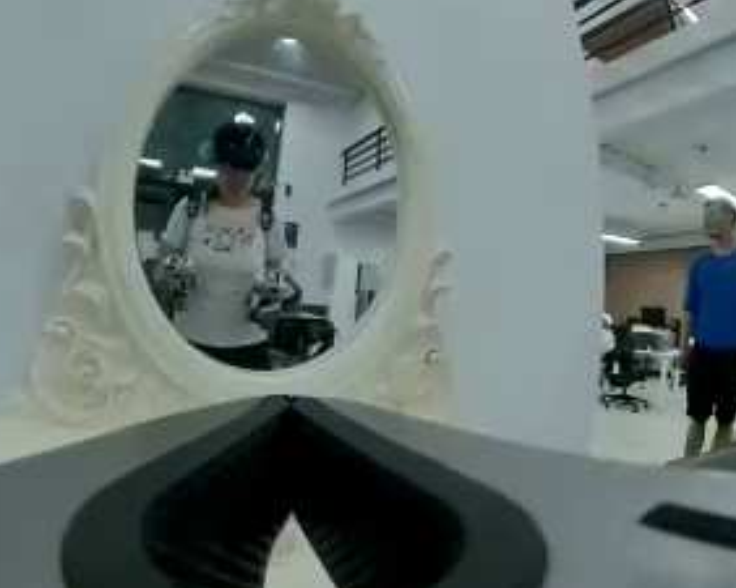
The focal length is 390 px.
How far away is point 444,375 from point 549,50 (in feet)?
3.060

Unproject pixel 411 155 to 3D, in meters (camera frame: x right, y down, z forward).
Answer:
(0.083, -0.247, 0.691)

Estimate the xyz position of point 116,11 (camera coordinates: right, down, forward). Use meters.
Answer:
(-0.397, -0.445, 0.445)

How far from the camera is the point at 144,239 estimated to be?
49.7 centimetres

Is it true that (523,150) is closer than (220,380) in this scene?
No

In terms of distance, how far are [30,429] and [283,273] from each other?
428 millimetres

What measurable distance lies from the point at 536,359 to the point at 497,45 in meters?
0.738

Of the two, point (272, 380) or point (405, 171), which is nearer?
point (272, 380)

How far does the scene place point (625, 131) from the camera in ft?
10.170

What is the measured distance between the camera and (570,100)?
3.298 feet

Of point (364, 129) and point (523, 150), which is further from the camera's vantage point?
point (523, 150)

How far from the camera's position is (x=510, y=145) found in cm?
84.2

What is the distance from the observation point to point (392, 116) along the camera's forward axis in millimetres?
669

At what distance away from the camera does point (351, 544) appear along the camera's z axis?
0.300 ft

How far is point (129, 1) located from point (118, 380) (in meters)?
0.603

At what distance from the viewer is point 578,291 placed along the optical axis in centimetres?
98.3

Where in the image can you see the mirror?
[257,231]

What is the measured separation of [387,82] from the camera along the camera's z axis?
645 millimetres
